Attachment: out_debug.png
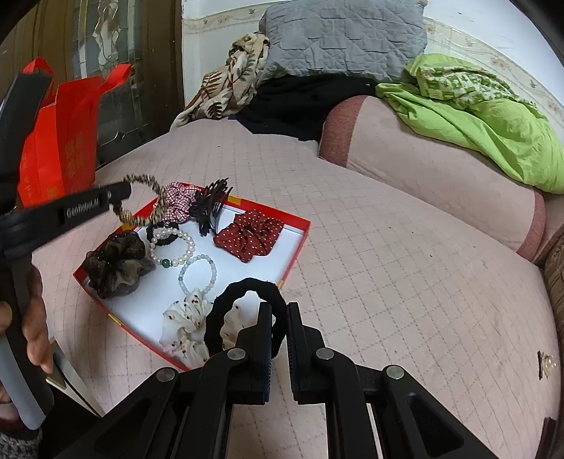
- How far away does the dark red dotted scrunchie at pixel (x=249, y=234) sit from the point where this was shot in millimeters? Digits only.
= 300
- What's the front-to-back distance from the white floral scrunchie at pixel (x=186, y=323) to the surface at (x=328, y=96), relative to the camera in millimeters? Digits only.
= 412
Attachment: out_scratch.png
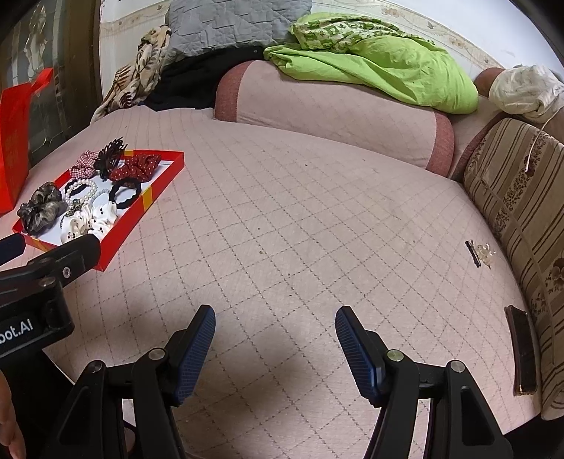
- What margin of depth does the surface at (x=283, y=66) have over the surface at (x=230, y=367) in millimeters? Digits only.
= 391
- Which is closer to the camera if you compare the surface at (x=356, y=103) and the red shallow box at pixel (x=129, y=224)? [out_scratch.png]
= red shallow box at pixel (x=129, y=224)
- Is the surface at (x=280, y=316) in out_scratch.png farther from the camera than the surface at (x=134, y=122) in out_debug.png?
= Nope.
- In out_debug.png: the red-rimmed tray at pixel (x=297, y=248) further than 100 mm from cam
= Yep.
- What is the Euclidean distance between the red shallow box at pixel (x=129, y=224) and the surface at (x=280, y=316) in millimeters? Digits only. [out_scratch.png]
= 221
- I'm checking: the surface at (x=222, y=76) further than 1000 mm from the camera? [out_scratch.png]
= Nope.
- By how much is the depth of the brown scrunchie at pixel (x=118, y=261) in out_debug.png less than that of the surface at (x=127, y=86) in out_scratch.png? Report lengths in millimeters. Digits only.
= 404
